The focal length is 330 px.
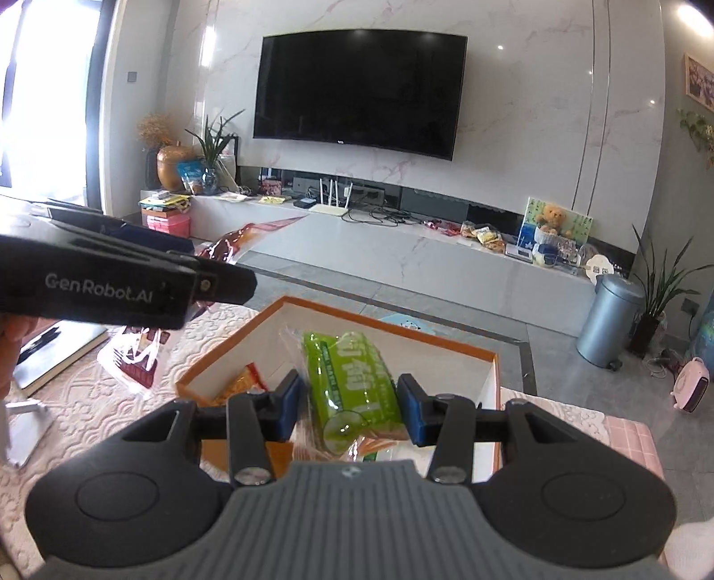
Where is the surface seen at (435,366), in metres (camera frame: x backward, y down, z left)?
(-0.401, 0.080, -0.101)

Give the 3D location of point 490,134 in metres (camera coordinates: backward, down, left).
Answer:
(-1.433, -0.854, -0.692)

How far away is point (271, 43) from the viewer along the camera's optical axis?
4.841ft

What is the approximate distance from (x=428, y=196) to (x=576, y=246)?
2.818ft

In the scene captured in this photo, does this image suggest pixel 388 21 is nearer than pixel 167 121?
Yes

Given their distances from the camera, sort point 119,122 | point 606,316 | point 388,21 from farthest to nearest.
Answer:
1. point 119,122
2. point 388,21
3. point 606,316

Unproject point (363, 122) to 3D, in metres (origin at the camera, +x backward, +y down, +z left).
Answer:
(-1.551, -0.937, -0.049)

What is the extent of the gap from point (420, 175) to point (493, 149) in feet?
1.39

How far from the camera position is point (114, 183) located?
6.605ft

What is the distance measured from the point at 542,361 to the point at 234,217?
1.81 metres

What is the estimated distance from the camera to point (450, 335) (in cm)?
138.1

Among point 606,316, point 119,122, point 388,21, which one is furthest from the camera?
point 119,122

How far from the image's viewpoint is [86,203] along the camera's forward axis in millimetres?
1951

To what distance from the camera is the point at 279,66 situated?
1.53 m

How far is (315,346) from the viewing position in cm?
12.4

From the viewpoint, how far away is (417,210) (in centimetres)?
178.0

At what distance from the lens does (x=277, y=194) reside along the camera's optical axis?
1.99 m

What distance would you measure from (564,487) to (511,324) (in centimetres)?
163.2

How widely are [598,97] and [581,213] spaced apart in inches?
25.90

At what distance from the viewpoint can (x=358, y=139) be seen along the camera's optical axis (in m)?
1.60

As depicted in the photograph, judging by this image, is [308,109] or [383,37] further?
[308,109]

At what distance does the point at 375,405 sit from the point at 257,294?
57.63 inches
